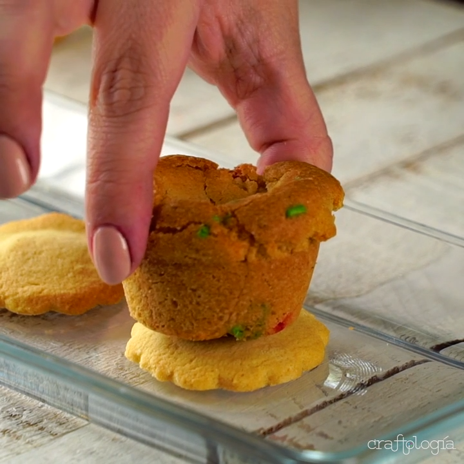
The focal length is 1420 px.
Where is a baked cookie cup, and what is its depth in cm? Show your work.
Pixel: (231, 248)
Edge pixels: (135, 318), (330, 174)
Span in the image = √((330 - 135)² + (318 - 174)²) = 242 px
Real span ≈ 5.6 cm
Distance from the camera = focal length · real span / span in the image = 1420 · 5.6 / 242 = 32.9 cm
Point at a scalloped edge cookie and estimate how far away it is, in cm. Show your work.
Pixel: (231, 356)
Edge pixels: (131, 360), (324, 352)
Span in the image = √((324 - 131)² + (360 - 352)²) = 193 px
Real span ≈ 4.7 cm
Distance from the camera = focal length · real span / span in the image = 1420 · 4.7 / 193 = 34.6 cm
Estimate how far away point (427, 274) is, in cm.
40.0
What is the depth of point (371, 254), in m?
0.415
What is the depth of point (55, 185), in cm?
45.7
